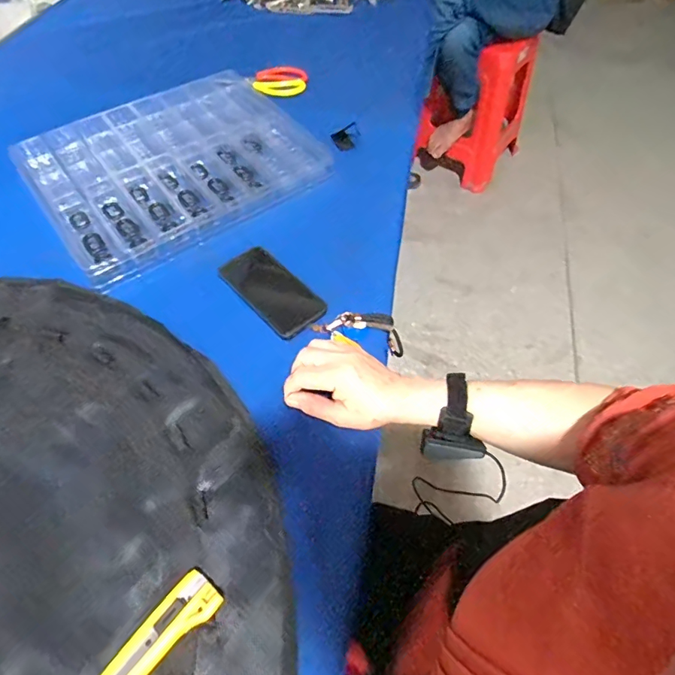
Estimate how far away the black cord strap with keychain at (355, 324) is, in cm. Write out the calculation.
Edges: (312, 325), (403, 354)
Real size ≈ 12.6 cm
Size in pixels = sqrt((403 - 312)^2 + (354 - 325)^2) = 96 px
Focal length ≈ 450 px
Depth = focal length * real size / size in pixels = 450 * 12.6 / 96 = 59.1 cm
